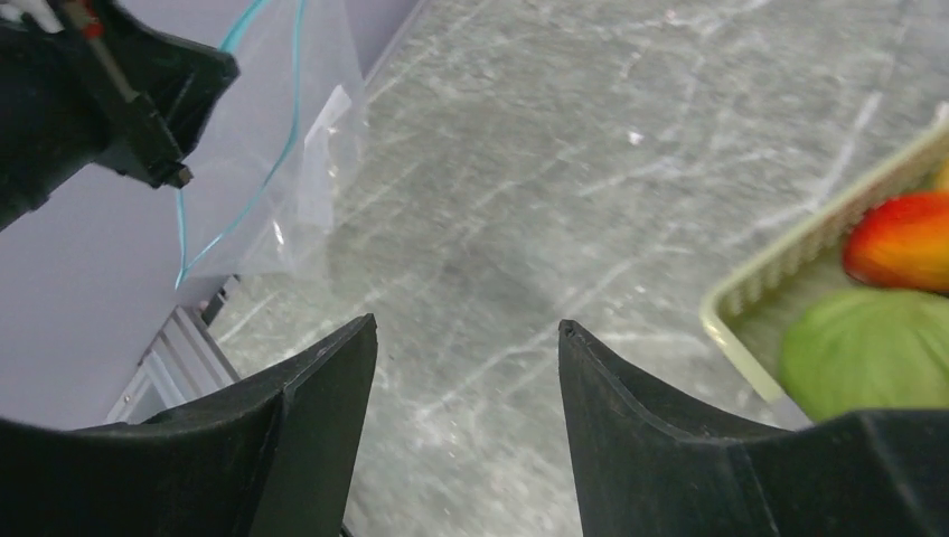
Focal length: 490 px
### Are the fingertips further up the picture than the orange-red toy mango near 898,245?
No.

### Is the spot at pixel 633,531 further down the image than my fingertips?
Yes.

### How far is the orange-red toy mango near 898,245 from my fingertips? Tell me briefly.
It measures 0.25m.

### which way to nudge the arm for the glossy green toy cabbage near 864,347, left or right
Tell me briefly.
The glossy green toy cabbage near 864,347? right.

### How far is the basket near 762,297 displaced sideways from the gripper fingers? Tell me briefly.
Probably 0.20m right.

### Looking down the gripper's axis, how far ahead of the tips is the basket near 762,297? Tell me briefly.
Around 0.12m forward.

